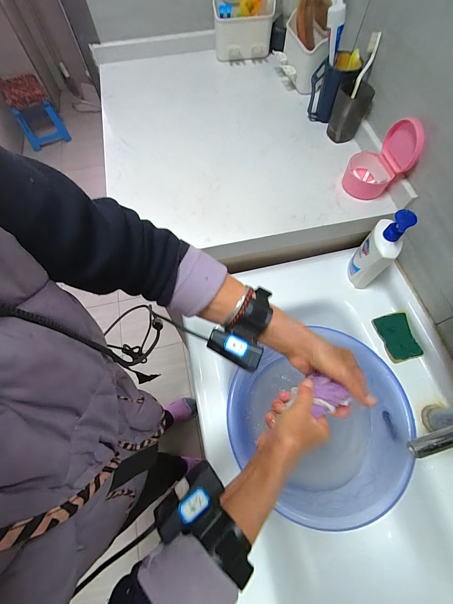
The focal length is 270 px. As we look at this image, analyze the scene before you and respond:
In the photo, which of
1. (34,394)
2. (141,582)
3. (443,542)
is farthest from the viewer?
(443,542)

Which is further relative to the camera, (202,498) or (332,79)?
(332,79)

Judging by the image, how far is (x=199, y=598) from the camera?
222mm

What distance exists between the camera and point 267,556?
19.82 inches

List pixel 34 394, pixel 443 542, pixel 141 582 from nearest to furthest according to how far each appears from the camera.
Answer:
pixel 34 394 < pixel 141 582 < pixel 443 542

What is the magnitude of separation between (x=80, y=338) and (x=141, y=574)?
0.212 metres

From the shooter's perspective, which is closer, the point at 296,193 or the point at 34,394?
the point at 34,394

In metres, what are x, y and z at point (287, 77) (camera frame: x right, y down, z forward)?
(0.161, -0.589, 0.708)

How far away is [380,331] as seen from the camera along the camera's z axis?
1.889 feet

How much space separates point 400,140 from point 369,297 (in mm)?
313

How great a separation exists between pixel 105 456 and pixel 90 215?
0.204m

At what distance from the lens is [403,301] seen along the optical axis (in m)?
0.572

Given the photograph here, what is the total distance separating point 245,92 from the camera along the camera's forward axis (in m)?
0.730

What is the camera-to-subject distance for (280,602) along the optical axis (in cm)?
45.1

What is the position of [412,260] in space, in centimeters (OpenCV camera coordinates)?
(38.0, -8.4, 55.0)

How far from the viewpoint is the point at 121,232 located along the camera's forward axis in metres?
0.259

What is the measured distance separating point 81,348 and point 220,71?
2.812ft

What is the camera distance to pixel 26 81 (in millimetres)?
1598

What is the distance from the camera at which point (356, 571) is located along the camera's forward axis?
1.568ft

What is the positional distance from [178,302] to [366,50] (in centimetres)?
63.7

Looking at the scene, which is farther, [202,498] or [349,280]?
[349,280]

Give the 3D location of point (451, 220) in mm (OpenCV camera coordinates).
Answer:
(402, -146, 481)

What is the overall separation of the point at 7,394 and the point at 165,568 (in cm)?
20.8
